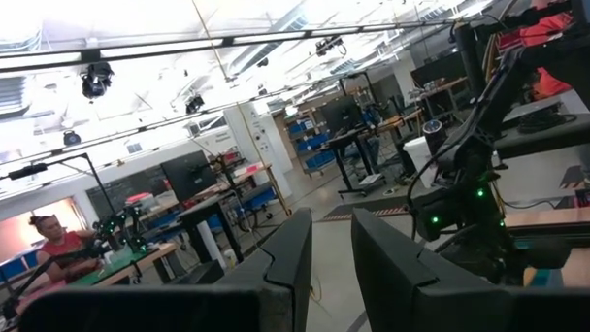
Input: please estimate depth for the point at <207, 85>
A) 5.33 meters
B) 10.16 meters
Output: A
Input: At what distance from the camera does the point at <566, 161> appear?
A) 1.42 meters
B) 2.84 meters
Output: B
Input: i need the depth for the point at <430, 83>
A) 8.33 meters
B) 3.17 meters
C) 13.50 meters
D) 5.14 meters
Output: D
Input: Can you tell how far the point at <437, 178> is from the camera?
A) 0.15 meters
B) 0.28 meters
C) 0.96 meters
D) 0.52 meters
Output: D
Input: depth of the point at <334, 138>
A) 4.77 meters
B) 1.97 meters
C) 1.27 meters
D) 3.06 meters
Output: A
